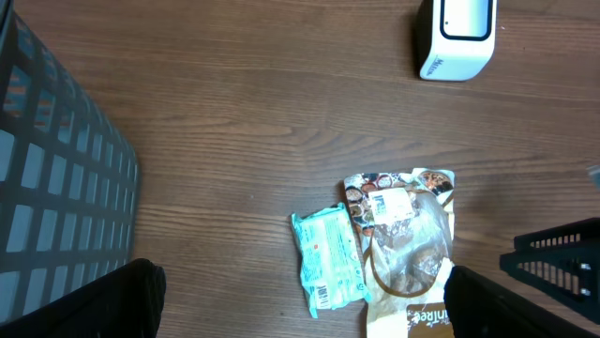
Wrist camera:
### What's the horizontal offset of the teal snack packet @ (332, 280) from the tool tip in this view?
That's 1.4 inches to the right.

### For the gripper to line up with the teal snack packet @ (332, 280), what vertical move in the tool frame is needed?
The teal snack packet @ (332, 280) is 8.0 inches down.

### Would a 20 inches advance of the TCP along its approach vector fall short of the teal snack packet @ (332, 280)?
No

